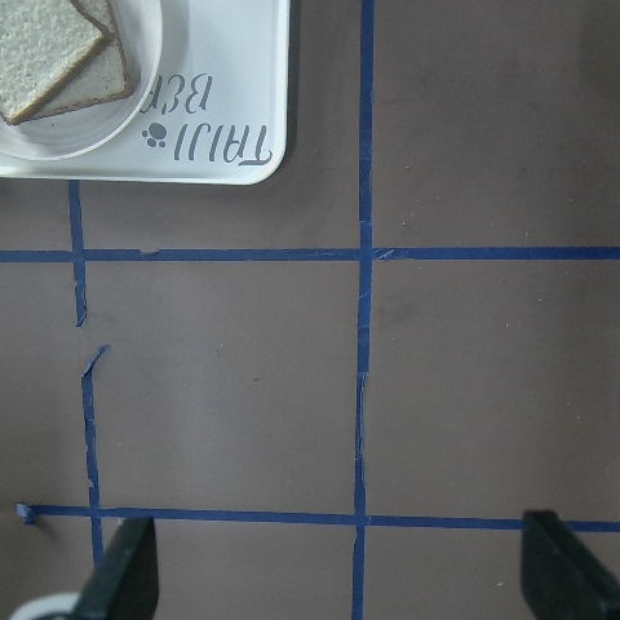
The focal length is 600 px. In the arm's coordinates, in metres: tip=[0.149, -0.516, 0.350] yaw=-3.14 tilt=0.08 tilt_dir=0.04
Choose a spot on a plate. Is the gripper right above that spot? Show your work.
Plate: at (69, 134)
Where the gripper would land: (337, 330)
Offset right in the picture ≈ -0.220 m
Offset up in the picture ≈ 0.168 m
Picture right, in the arm's axes = (cos(yaw), sin(yaw)) = (cos(-3.14), sin(-3.14)) = (-1.000, -0.002)
Picture up, in the arm's axes = (-sin(yaw), cos(yaw)) = (0.002, -1.000)
Move = offset right × picture right + offset up × picture up = -0.220 × (-1.000, -0.002) + 0.168 × (0.002, -1.000) = (0.220, -0.168) m
Goal = tip + move = (0.149, -0.516) + (0.220, -0.168) = (0.369, -0.684) m
Distance to move = √(0.220² + (-0.168)²) = 0.277 m
Lined up (within 0.02 m)? 0.277 ≥ 0.02, so no
